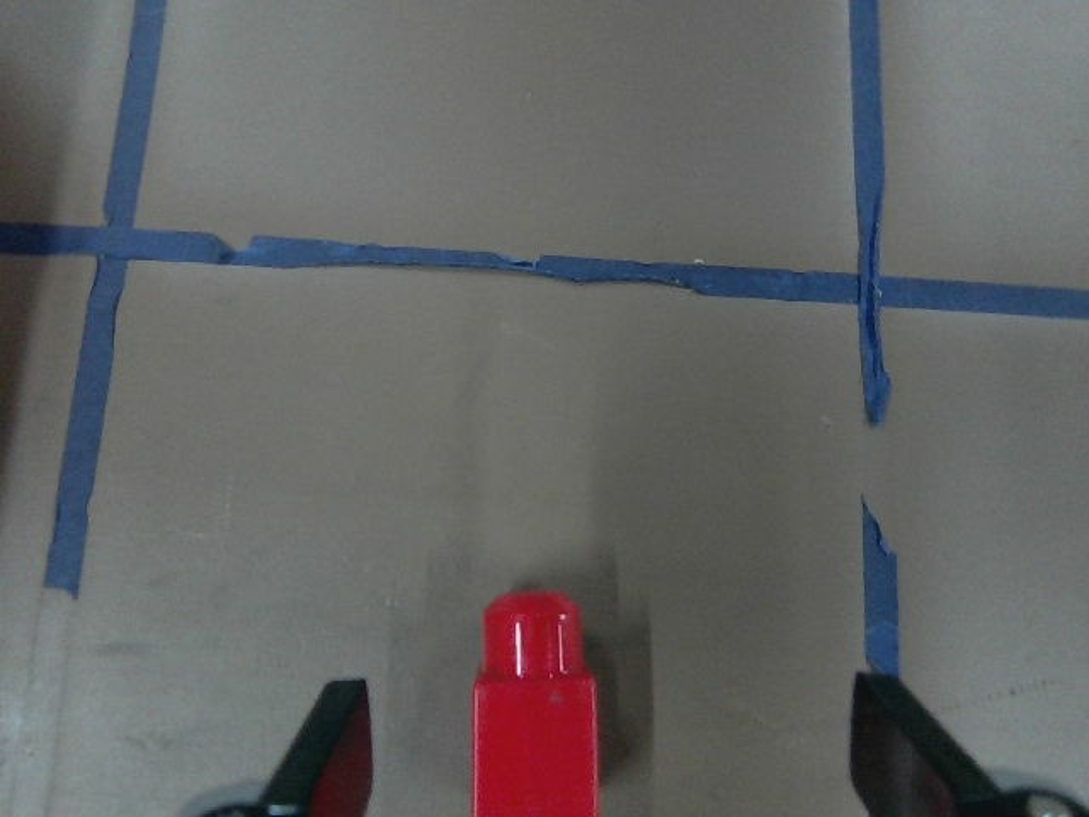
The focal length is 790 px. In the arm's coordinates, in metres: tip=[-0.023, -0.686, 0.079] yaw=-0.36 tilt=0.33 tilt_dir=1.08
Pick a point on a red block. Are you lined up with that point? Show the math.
Red block: pixel (535, 693)
Going straight down, the gripper lands at: (586, 668)
Error right in the image ≈ -0.013 m
Error up in the image ≈ -0.005 m
Image right, in the arm's axes = (cos(yaw), sin(yaw)) = (cos(-0.36), sin(-0.36)) = (0.936, -0.352)
Image up, in the arm's axes = (-sin(yaw), cos(yaw)) = (0.352, 0.936)
Move = error right × image right + error up × image up = -0.013 × (0.936, -0.352) + (-0.005) × (0.352, 0.936) = (-0.014, 0.000) m
New position = tip + move = (-0.023, -0.686) + (-0.014, 0.000) = (-0.037, -0.686) m
Distance to move = √((-0.014)² + 0.000²) = 0.014 m
Lined up (within 0.02 m)? 0.014 < 0.02, so yes
